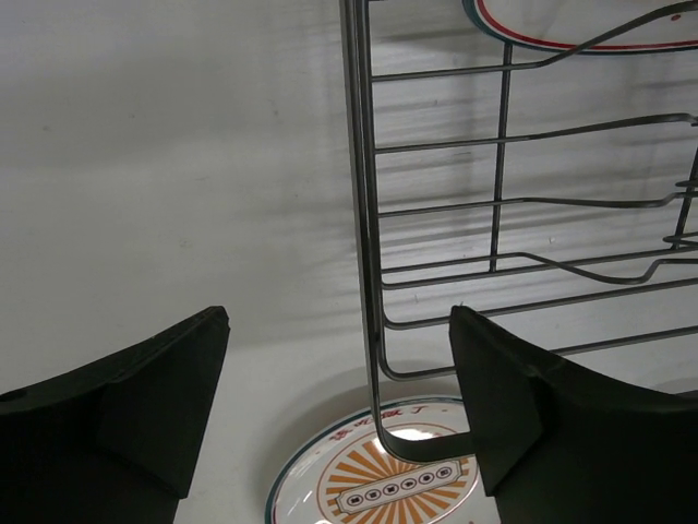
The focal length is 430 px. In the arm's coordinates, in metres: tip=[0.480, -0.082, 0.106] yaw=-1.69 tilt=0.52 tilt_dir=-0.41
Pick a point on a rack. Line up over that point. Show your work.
Rack: at (442, 448)
Going straight down, the gripper lands at: (315, 236)
Gap right in the image ≈ 0.035 m
Gap up in the image ≈ -0.048 m
Image right, in the arm's axes = (cos(yaw), sin(yaw)) = (cos(-1.69), sin(-1.69)) = (-0.119, -0.993)
Image up, in the arm's axes = (-sin(yaw), cos(yaw)) = (0.993, -0.119)
Move = gap right × image right + gap up × image up = 0.035 × (-0.119, -0.993) + (-0.048) × (0.993, -0.119) = (-0.052, -0.029) m
Goal = tip + move = (0.480, -0.082) + (-0.052, -0.029) = (0.428, -0.111) m
Length of the move = √((-0.052)² + (-0.029)²) = 0.060 m
Already lined up (within 0.02 m)? 0.060 ≥ 0.02, so no
